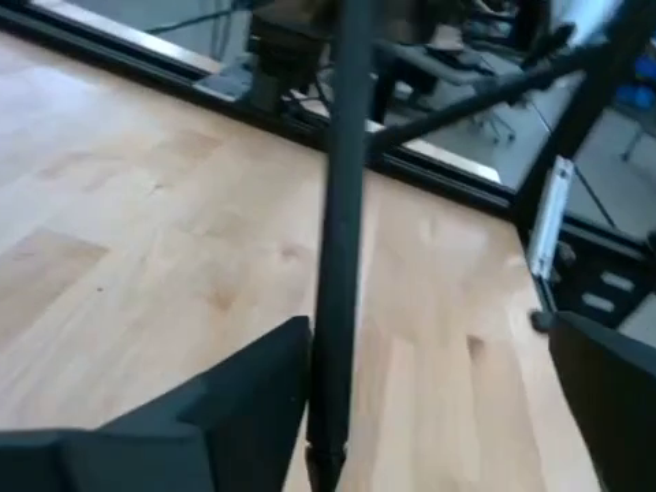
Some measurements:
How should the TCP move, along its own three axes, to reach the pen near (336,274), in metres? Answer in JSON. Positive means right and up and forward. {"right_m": -0.021, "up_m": 0.018, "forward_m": -0.008}
